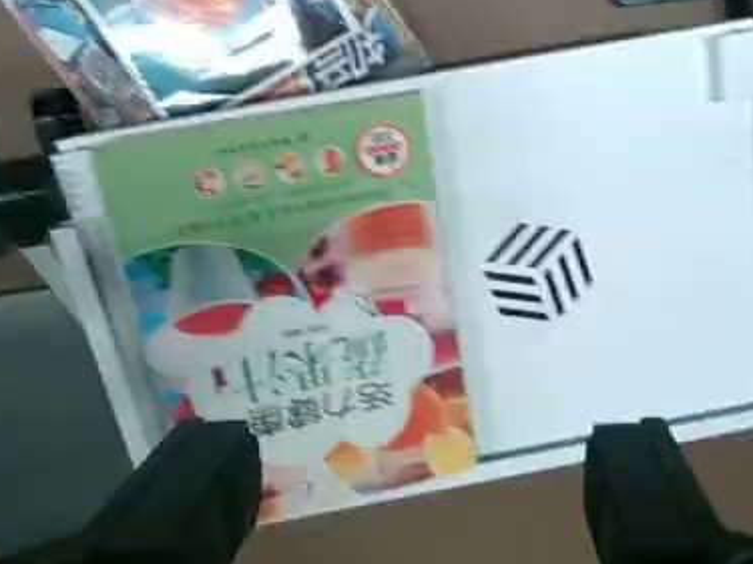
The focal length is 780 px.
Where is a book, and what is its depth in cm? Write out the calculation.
Location: (282, 290)
Opposite edges: (134, 338), (445, 287)
Span in pixels = √((445 − 134)² + (338 − 287)²) = 315 px
Actual span ≈ 17.9 cm
Distance = focal length × actual span ÷ span in pixels = 780 × 17.9 ÷ 315 = 44.3 cm
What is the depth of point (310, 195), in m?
0.427
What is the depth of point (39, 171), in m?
0.409
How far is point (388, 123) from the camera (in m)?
0.419
